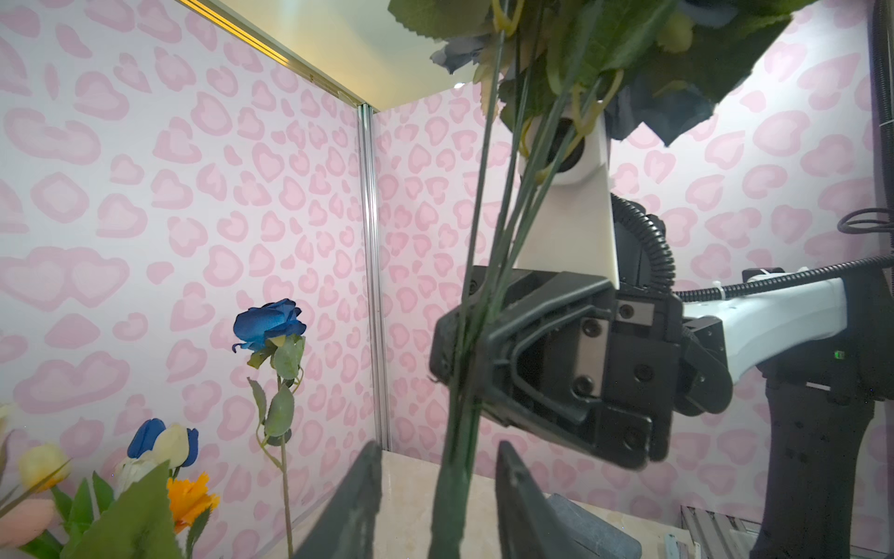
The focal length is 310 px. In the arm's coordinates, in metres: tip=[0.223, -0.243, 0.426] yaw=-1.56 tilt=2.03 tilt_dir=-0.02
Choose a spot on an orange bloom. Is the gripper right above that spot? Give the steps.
Orange bloom: at (187, 494)
Going straight down, the gripper lands at: (432, 459)
Error right in the picture ~ -0.171 m
Error up in the picture ~ 0.120 m, after correcting for the viewing angle (in raw pixels, the point is below the landing spot)
Picture right, in the arm's axes = (cos(yaw), sin(yaw)) = (cos(-1.56), sin(-1.56)) = (0.011, -1.000)
Picture up, in the arm's axes = (-sin(yaw), cos(yaw)) = (1.000, 0.011)
Move = error right * picture right + error up * picture up = -0.171 * (0.011, -1.000) + 0.120 * (1.000, 0.011) = (0.118, 0.172) m
New position = tip + move = (0.223, -0.243) + (0.118, 0.172) = (0.341, -0.071) m
Distance to move = sqrt(0.118**2 + 0.172**2) = 0.209 m
Lined up (within 0.02 m)? 0.209 >= 0.02, so no
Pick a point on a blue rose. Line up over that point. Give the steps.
Blue rose: at (265, 323)
Going straight down, the gripper lands at: (432, 459)
Error right in the picture ~ -0.166 m
Error up in the picture ~ 0.223 m
Picture right, in the arm's axes = (cos(yaw), sin(yaw)) = (cos(-1.56), sin(-1.56)) = (0.011, -1.000)
Picture up, in the arm's axes = (-sin(yaw), cos(yaw)) = (1.000, 0.011)
Move = error right * picture right + error up * picture up = -0.166 * (0.011, -1.000) + 0.223 * (1.000, 0.011) = (0.221, 0.168) m
New position = tip + move = (0.223, -0.243) + (0.221, 0.168) = (0.444, -0.075) m
Distance to move = sqrt(0.221**2 + 0.168**2) = 0.278 m
Lined up already (within 0.02 m)? 0.278 >= 0.02, so no
